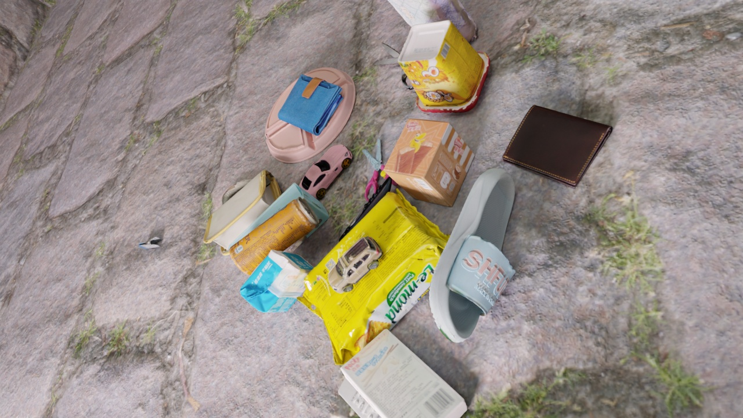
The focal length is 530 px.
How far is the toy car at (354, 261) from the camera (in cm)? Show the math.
Opposite edges: (331, 287), (377, 243)
Actual size across the line of sight ≈ 8.9 cm
Size in pixels = √((377 - 331)² + (287 - 243)²) = 64 px
Depth = focal length · actual size / size in pixels = 530 · 8.9 / 64 = 73.7 cm
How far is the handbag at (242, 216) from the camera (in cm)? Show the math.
Opposite edges: (269, 172), (205, 243)
Actual size across the line of sight ≈ 19.0 cm
Size in pixels = √((269 - 205)² + (243 - 172)²) = 96 px
Depth = focal length · actual size / size in pixels = 530 · 19.0 / 96 = 104.9 cm
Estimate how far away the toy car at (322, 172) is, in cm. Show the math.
Opposite edges: (345, 146), (308, 192)
Actual size across the line of sight ≈ 10.9 cm
Size in pixels = √((345 - 308)² + (192 - 146)²) = 59 px
Depth = focal length · actual size / size in pixels = 530 · 10.9 / 59 = 97.9 cm
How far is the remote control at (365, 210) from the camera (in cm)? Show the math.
Opposite edges: (393, 181), (340, 237)
Actual size across the line of sight ≈ 12.4 cm
Size in pixels = √((393 - 340)² + (237 - 181)²) = 77 px
Depth = focal length · actual size / size in pixels = 530 · 12.4 / 77 = 85.4 cm
